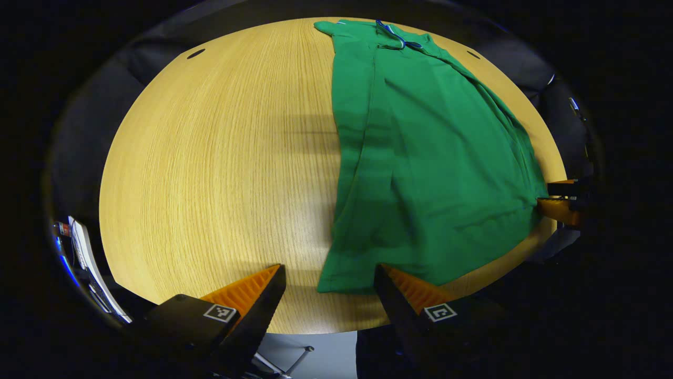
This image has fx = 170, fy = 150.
- Measure the spot at pixel (288,196) to the wooden table near (221,157), straight line.
- 10.0 cm
- Is the gap between the camera and the spot at pixel (232,191) smaller than 8.2 cm? Reply YES or NO.
- NO
- how far is the spot at pixel (191,161) from the spot at pixel (258,214) in real life
- 13.3 cm
- How far away does the wooden table near (221,157) sit from the point where this was shot?
- 15.9 cm
- I want to know how far the spot at pixel (224,145) is from the camera.
- 16.1 cm
- Depth estimate for the spot at pixel (258,214), please.
- 15.2 cm
